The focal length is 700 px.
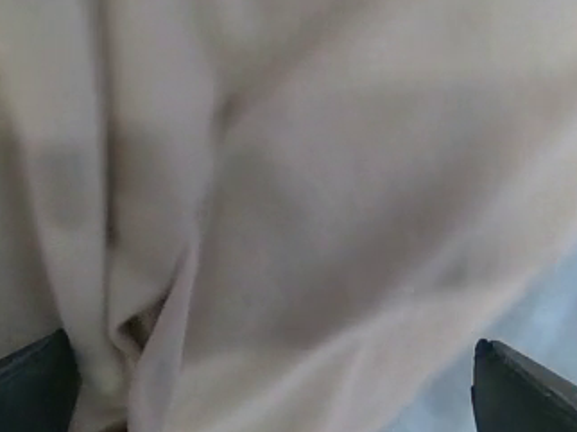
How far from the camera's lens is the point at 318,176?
0.158 metres

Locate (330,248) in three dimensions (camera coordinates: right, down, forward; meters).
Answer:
(0.010, 0.008, 0.166)

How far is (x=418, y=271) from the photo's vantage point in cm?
17.5

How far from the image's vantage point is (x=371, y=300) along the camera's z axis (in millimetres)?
172

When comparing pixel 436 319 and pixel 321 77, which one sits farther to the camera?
pixel 436 319

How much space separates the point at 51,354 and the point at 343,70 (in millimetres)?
83

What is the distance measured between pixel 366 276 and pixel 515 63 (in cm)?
6.1

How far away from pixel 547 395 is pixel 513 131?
84 mm

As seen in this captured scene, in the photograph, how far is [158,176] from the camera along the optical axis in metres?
0.141

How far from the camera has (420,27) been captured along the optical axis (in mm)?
154

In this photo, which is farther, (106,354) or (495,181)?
(495,181)

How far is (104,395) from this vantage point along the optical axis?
0.157 meters

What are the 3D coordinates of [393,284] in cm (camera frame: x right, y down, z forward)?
(2.6, 1.7, 17.3)

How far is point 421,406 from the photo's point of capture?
204 millimetres

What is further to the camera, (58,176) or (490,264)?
(490,264)

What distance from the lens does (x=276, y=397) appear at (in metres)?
0.174

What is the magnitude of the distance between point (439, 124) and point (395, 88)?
16 mm

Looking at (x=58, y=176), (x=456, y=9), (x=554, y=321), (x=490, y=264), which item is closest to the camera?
(x=58, y=176)

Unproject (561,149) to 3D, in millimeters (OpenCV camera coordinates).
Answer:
(69, -17, 178)

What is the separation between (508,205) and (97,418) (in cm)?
11.3

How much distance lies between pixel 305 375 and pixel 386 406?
0.035 metres

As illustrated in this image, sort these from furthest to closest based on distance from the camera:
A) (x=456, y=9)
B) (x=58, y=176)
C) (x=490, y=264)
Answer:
(x=490, y=264) > (x=456, y=9) > (x=58, y=176)

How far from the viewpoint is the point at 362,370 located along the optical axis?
0.599ft
